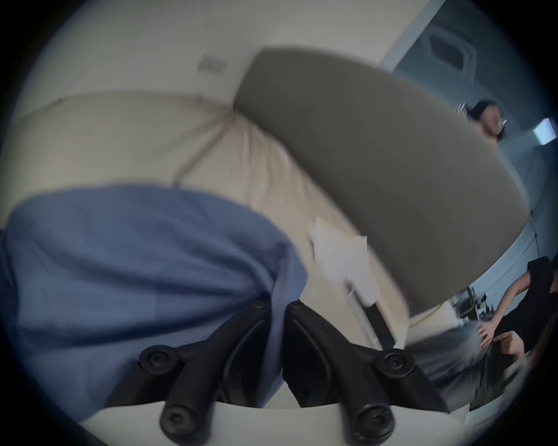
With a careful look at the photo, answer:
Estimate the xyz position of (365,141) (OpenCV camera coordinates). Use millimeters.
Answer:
(235, -226, 377)

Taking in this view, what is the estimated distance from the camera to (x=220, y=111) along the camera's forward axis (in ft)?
1.964

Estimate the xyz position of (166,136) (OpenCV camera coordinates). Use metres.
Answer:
(-0.276, -0.214, 0.304)

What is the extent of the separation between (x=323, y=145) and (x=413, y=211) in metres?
0.329

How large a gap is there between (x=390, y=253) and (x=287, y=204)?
1.006 feet

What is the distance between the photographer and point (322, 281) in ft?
0.826

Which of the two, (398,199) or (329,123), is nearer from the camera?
(398,199)

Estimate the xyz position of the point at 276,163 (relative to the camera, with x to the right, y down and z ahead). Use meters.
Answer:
(-0.009, -0.178, 0.467)

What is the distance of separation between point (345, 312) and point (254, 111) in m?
0.908

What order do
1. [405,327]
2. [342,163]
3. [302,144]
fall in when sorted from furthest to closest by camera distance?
[302,144]
[342,163]
[405,327]

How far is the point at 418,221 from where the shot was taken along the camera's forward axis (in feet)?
1.009

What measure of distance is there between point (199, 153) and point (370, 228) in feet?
1.545

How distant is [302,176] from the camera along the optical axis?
0.493m

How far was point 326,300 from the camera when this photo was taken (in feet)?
0.751

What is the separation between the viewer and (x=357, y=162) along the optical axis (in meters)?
0.406

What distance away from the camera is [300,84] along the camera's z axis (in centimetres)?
48.9

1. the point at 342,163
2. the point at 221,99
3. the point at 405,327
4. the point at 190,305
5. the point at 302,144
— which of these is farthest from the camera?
the point at 221,99

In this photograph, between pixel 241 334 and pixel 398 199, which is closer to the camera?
pixel 241 334

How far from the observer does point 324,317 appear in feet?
0.676

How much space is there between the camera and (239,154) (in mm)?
397

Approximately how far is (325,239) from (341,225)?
0.127 metres

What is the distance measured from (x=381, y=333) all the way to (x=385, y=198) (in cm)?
31.7
